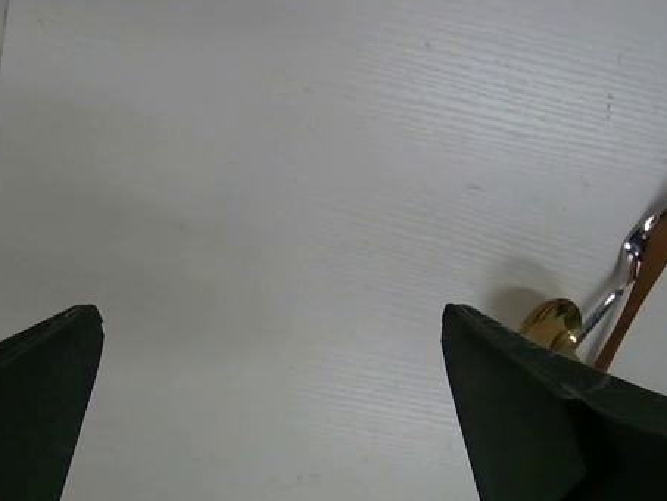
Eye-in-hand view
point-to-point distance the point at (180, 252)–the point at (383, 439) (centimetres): 16.0
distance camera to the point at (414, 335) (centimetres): 32.6
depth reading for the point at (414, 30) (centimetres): 28.8
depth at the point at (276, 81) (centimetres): 28.7
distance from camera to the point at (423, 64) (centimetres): 29.3
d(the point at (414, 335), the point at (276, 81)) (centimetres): 15.6
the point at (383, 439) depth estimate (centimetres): 34.0
